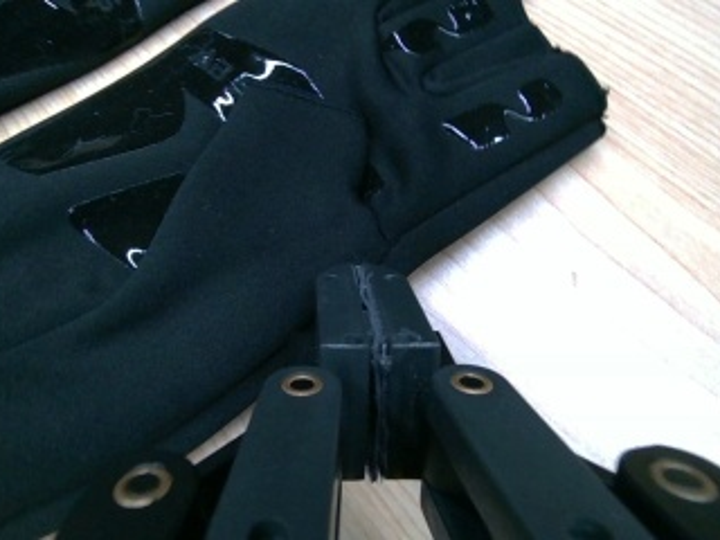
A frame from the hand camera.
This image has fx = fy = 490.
### I'd like the distance from the camera to the spot at x=61, y=302. Reply in plain English.
The depth is 9.3 cm.

### Work out how far the spot at x=390, y=421 is from the camera's viewpoint. Reply in plain English.
The depth is 7.6 cm.

### How far away does the spot at x=221, y=313 sit from the point where this was shot? Reply in plain English.
Its depth is about 9.6 cm.

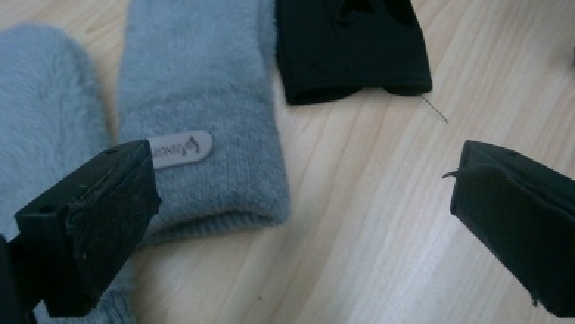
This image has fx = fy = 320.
### I'd like the distance from the camera to the spot at x=81, y=252. Reply in plain English.
The depth is 6.0 cm.

### Work out how far the spot at x=322, y=299 is from the camera's viewpoint. Reply in plain English.
The depth is 15.3 cm.

### How far away does the spot at x=87, y=240 sit from the point where this was shot? Reply in plain English.
Its depth is about 6.1 cm.

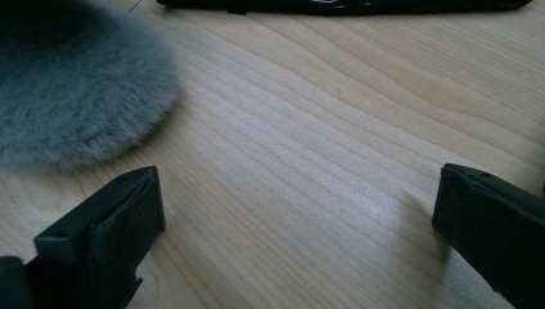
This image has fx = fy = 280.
### I'd like the distance from the camera to the spot at x=467, y=247. Reply in plain English.
The depth is 7.7 cm.

### Work out how far the spot at x=302, y=35 is from the camera's viewpoint. Reply in plain English.
The depth is 13.9 cm.

### How far away does the spot at x=522, y=160 sit from the point where this was shot? Reply in plain English.
Its depth is about 10.8 cm.

